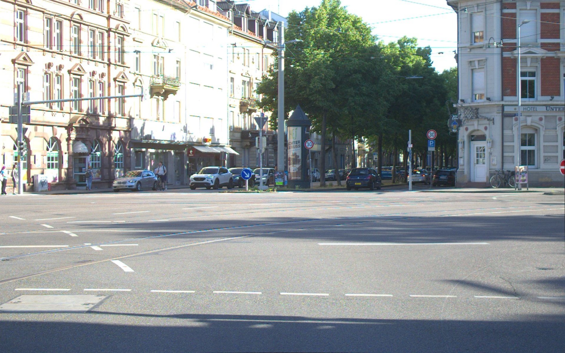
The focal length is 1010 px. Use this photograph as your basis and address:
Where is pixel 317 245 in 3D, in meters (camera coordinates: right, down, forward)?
(0.61, 1.20, 16.87)

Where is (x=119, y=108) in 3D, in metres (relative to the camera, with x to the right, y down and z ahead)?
(-11.78, -4.68, 73.59)

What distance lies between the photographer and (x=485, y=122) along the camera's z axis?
5858 centimetres

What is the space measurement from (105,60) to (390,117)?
21235 mm

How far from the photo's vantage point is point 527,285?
12121mm

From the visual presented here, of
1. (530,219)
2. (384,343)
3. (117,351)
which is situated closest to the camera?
(117,351)

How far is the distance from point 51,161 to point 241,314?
56.5 metres

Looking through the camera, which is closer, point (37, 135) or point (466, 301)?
point (466, 301)

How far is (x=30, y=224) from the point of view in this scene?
73.2 ft

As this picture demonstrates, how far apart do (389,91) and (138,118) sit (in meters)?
19.8

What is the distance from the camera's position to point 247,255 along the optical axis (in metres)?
14.9

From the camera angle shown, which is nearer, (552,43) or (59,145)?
(552,43)

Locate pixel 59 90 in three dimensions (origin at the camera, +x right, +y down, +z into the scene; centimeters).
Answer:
(-1443, -533, 6576)

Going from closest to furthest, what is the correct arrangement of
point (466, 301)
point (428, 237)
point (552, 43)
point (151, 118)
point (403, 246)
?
point (466, 301) < point (403, 246) < point (428, 237) < point (552, 43) < point (151, 118)

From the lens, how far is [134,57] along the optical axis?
7580 cm

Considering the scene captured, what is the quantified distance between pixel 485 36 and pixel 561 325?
2238 inches

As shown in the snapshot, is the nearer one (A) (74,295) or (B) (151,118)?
(A) (74,295)

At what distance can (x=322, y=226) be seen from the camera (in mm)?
20959

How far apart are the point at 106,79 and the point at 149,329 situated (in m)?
64.7

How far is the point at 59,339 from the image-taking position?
8.00 m

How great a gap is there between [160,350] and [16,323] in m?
1.60

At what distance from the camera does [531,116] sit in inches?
2264

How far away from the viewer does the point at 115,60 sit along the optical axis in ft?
239
